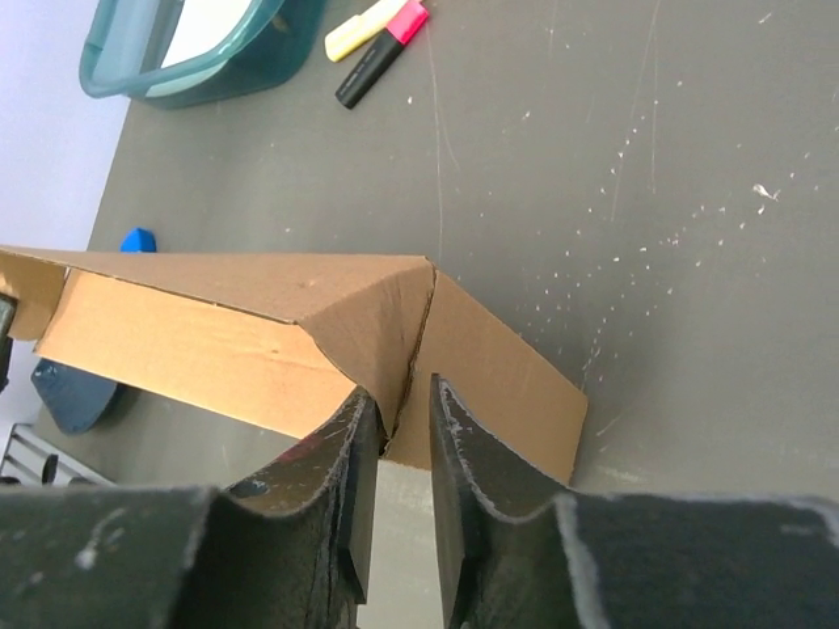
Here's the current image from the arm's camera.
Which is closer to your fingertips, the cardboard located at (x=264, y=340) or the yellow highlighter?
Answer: Out of the cardboard located at (x=264, y=340) and the yellow highlighter, the TCP is closer to the cardboard.
